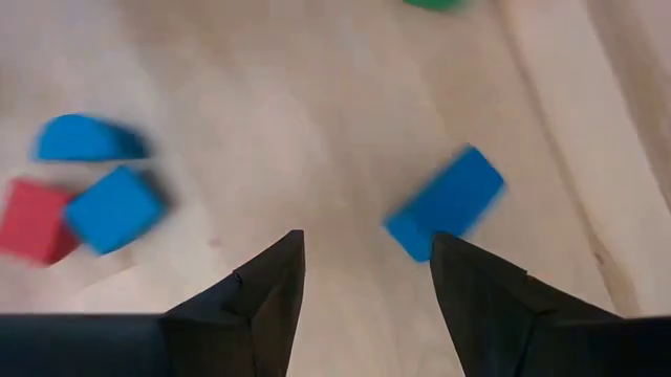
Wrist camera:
> In standard pixel coordinates, does the blue block at (446,208) have a larger x-coordinate than the red block at (38,239)?
yes
> If this photo were flipped horizontally, would the blue block at (446,208) appear on the left or right side of the gripper?
left
